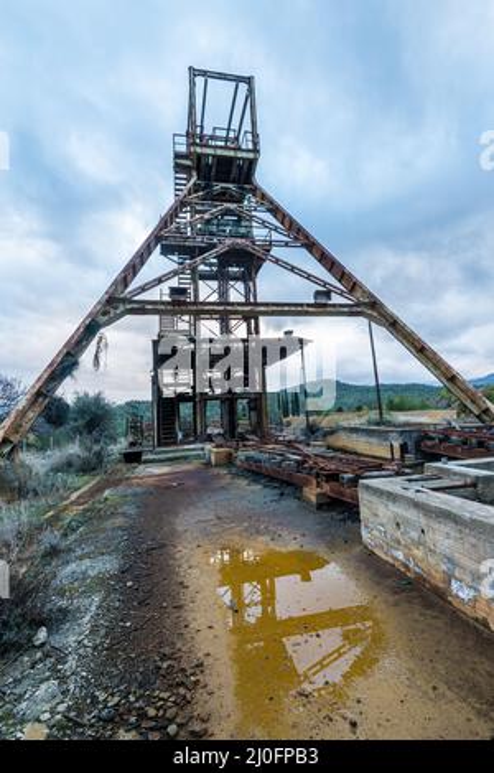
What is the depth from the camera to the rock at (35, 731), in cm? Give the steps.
Opposite edges: (23, 731), (48, 731)
True size parallel to the image plane ≈ 15.2 cm
Size in pixels = 48 − 23 = 25 px
Focal length ≈ 330 px
Distance from the camera = focal length × true size ÷ size in pixels = 330 × 15.2 ÷ 25 = 200.6 cm
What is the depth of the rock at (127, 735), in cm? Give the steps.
Opposite edges: (115, 735), (139, 735)
True size parallel to the image plane ≈ 13.6 cm
Size in pixels = 139 − 115 = 24 px
Distance from the camera = focal length × true size ÷ size in pixels = 330 × 13.6 ÷ 24 = 187.0 cm
